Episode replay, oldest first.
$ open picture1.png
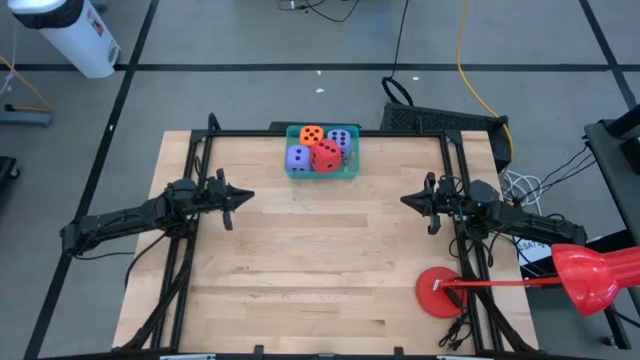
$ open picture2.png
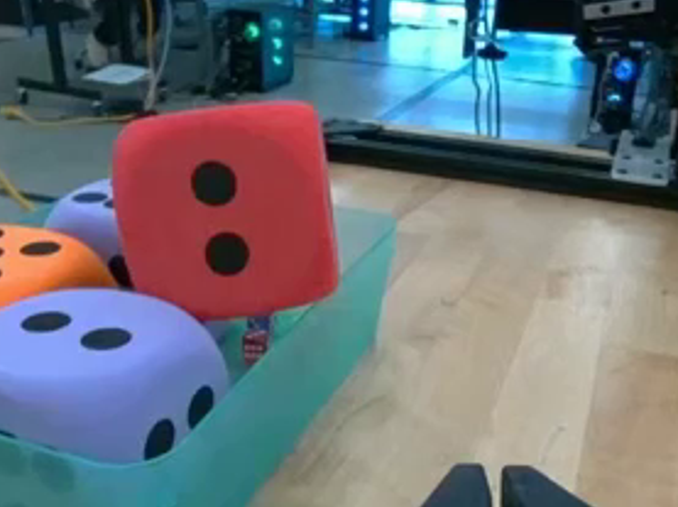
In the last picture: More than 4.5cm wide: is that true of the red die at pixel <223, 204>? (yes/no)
yes
